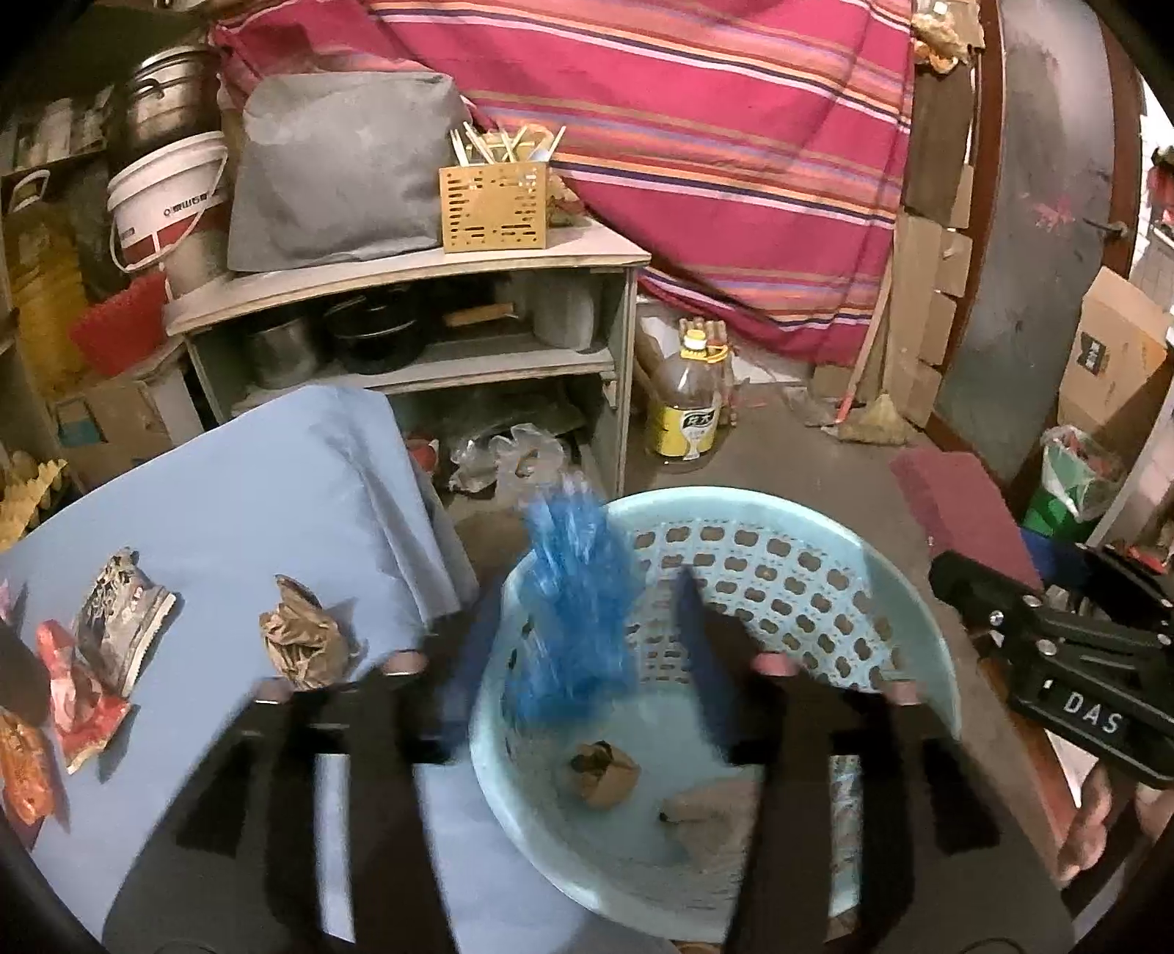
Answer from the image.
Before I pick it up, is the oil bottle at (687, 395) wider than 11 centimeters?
Yes.
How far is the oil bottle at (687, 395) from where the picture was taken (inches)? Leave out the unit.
38.2
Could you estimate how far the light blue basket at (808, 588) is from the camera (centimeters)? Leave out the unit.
27.1
